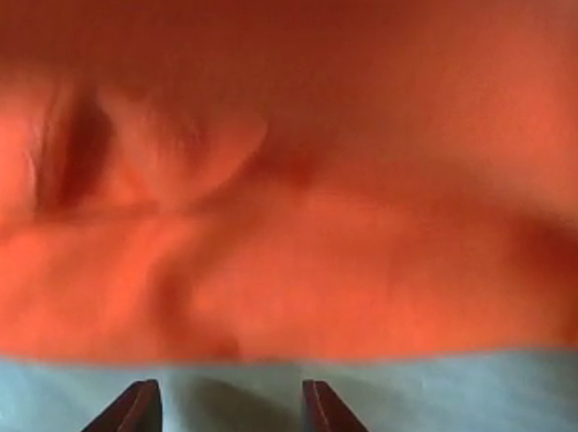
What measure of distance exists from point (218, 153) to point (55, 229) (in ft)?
0.135

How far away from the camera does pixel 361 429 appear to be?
113mm

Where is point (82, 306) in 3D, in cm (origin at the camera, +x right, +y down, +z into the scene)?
(-4.6, 2.0, 16.1)

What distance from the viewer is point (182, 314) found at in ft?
0.529

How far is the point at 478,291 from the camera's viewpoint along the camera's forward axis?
0.156 metres

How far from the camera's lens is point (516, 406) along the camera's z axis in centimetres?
15.8

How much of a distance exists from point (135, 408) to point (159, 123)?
57mm

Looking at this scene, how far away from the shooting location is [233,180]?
154 millimetres

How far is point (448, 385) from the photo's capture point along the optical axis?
15.9 centimetres

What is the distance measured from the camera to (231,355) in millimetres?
161

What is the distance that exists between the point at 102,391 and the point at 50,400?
1.3 cm

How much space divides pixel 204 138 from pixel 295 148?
1.8cm

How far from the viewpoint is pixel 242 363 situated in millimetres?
161

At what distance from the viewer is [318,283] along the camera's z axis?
0.160 m

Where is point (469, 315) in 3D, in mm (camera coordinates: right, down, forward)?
(38, 21, 157)

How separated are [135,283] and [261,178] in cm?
3.6

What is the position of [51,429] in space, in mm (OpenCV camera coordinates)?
(-55, 49, 165)

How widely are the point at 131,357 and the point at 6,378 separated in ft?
0.103
